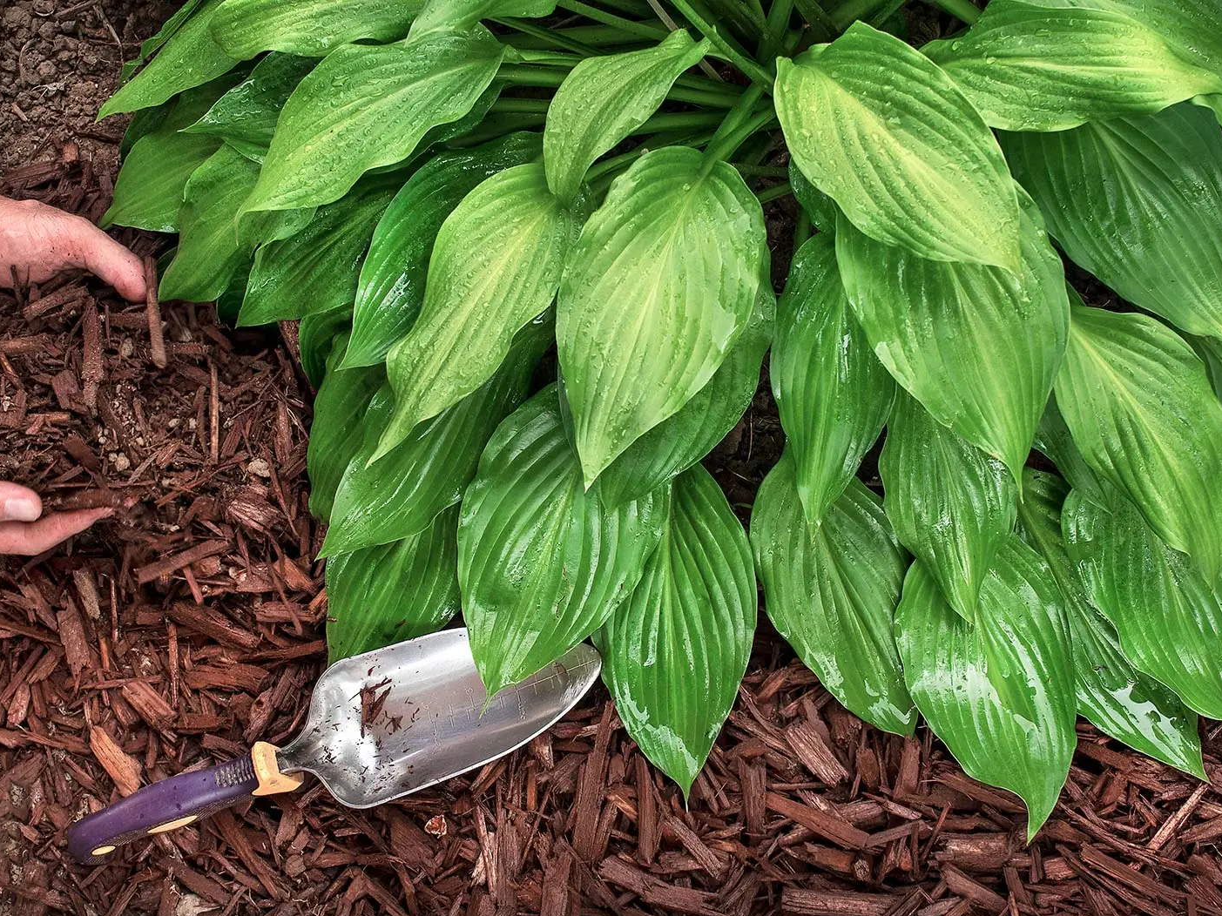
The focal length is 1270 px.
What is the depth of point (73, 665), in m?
0.78
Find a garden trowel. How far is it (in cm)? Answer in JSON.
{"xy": [363, 738], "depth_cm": 73.6}
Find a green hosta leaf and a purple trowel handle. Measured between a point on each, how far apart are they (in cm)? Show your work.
Green hosta leaf: at (656, 295), depth ≈ 60.1 cm
Purple trowel handle: at (161, 809), depth ≈ 69.3 cm
Difference in the image plane ≈ 37.4 cm
Depth difference = 69.3 − 60.1 = 9.2 cm
Distance = √(difference in the image plane² + depth difference²) = √(37.4² + 9.2²) = 38.5 cm
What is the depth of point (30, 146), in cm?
84.9
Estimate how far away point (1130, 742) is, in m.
0.74
